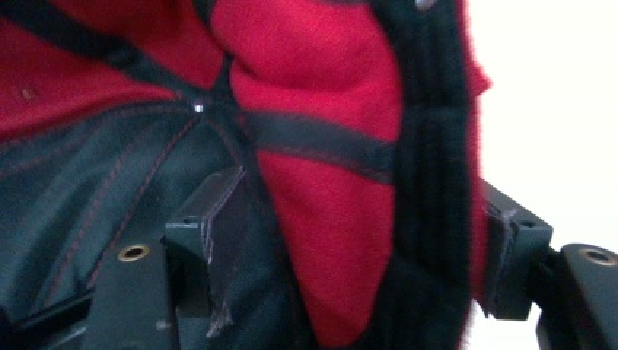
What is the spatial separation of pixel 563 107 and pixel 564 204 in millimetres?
58

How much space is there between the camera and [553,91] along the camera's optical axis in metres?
0.177

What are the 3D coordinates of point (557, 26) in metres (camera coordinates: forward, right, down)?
(0.198, 0.157, -0.093)

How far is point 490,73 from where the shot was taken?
0.178m

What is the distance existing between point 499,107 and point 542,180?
0.044 m

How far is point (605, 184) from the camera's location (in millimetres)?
157

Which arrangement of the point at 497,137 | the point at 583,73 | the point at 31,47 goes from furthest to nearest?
the point at 583,73
the point at 497,137
the point at 31,47

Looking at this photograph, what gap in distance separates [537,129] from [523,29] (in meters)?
0.071

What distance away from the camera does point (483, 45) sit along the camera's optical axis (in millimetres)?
185

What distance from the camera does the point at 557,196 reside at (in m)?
0.155

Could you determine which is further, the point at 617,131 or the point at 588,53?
the point at 588,53

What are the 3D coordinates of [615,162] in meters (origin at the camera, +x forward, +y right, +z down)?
(0.162, 0.158, -0.006)

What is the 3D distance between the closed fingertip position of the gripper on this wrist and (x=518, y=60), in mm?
152

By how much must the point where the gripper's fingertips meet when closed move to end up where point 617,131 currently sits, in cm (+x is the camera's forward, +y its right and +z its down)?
(5.7, 15.7, -2.9)

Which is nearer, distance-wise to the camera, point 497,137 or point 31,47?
point 31,47

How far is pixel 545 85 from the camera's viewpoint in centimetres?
17.8

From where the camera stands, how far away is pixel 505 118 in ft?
0.552

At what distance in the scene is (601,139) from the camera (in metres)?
0.167

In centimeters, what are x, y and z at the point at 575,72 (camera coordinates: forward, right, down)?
(18.4, 15.6, -6.0)

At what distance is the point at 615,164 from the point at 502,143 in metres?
0.058

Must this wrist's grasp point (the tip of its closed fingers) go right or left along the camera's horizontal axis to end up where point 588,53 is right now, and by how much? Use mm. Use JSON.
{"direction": "right", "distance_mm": 161}

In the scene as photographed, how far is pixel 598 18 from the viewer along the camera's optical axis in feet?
0.676

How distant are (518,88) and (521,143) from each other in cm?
3.5

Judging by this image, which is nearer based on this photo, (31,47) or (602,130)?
(31,47)

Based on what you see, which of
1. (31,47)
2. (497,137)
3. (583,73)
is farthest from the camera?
(583,73)

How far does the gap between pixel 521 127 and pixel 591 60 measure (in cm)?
7.5
